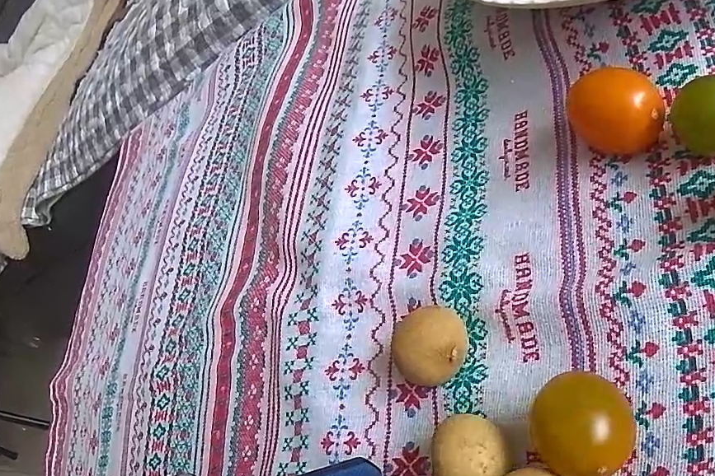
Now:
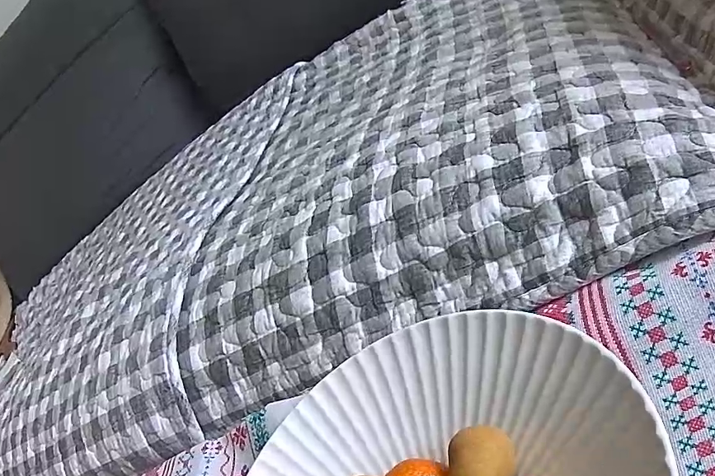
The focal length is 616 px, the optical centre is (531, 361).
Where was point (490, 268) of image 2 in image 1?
out of view
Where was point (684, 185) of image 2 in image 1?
out of view
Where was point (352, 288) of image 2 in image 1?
out of view
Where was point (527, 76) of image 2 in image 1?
out of view
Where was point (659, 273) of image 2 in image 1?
out of view
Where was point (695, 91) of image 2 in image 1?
out of view
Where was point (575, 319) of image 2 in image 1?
out of view
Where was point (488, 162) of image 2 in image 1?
out of view
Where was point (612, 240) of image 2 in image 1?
out of view
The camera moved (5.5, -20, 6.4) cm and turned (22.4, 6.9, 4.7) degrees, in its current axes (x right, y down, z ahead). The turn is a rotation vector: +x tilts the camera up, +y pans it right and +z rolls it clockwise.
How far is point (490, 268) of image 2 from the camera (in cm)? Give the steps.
In image 1: out of view, so can't triangulate
Depth by eye ≈ 29.1 cm
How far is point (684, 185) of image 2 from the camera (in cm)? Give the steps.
In image 1: out of view, so can't triangulate
Depth by eye ≈ 25.4 cm
